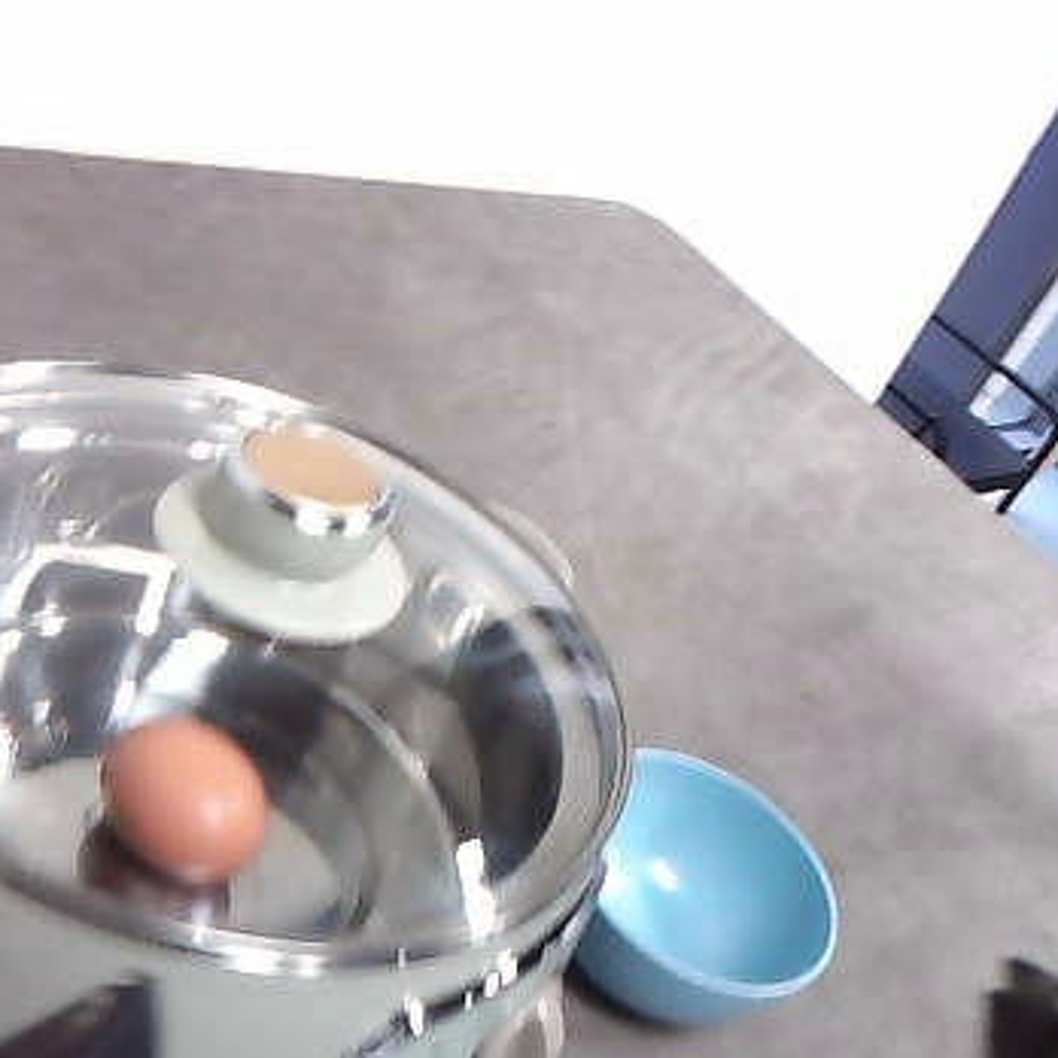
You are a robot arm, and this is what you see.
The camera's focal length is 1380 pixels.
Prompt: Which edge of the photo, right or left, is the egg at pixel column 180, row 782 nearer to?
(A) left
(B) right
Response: (A)

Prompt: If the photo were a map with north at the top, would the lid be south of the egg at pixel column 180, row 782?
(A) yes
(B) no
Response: (B)

